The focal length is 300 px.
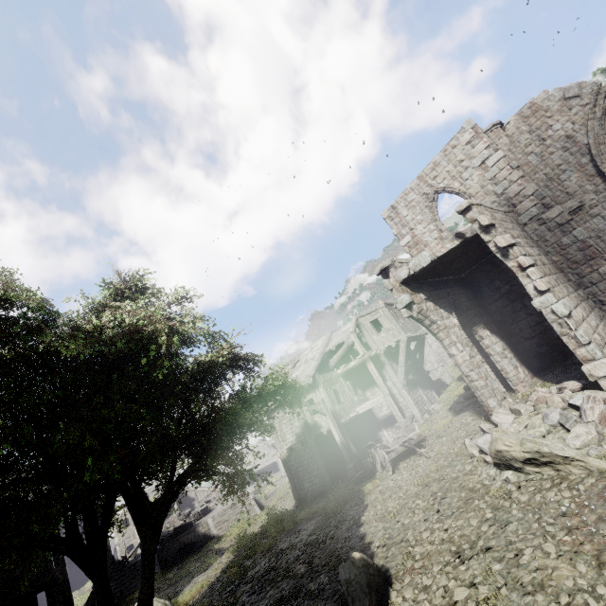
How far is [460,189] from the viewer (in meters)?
14.5

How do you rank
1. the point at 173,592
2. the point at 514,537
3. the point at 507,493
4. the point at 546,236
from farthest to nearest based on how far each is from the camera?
the point at 173,592 → the point at 546,236 → the point at 507,493 → the point at 514,537

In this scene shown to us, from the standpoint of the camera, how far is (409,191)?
16484 mm

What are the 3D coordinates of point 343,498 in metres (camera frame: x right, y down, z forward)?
(1.74, 8.46, 13.11)

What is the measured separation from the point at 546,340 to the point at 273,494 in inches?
1199

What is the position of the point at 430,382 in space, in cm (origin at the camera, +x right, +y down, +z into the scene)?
(1097, 681, 2609)

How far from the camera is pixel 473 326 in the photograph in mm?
12852

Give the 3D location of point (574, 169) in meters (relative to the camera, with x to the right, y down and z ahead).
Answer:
(10.62, -5.25, 11.87)

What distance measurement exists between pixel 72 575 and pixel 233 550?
128 feet

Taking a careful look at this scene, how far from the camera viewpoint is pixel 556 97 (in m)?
12.0

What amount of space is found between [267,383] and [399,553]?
18.6ft

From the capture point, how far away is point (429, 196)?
15.6 m

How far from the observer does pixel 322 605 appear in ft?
22.4

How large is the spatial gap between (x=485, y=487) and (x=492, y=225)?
7.57m

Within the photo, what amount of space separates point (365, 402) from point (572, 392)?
1358cm

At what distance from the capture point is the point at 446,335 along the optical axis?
11.0 m

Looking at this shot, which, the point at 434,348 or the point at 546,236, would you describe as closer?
the point at 546,236

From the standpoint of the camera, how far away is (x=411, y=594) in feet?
18.2

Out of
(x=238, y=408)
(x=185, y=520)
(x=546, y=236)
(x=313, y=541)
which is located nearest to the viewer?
(x=238, y=408)

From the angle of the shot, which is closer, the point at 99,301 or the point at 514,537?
the point at 514,537

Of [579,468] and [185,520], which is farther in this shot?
[185,520]

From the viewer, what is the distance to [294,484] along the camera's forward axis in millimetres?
19125

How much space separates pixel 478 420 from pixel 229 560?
14049 millimetres
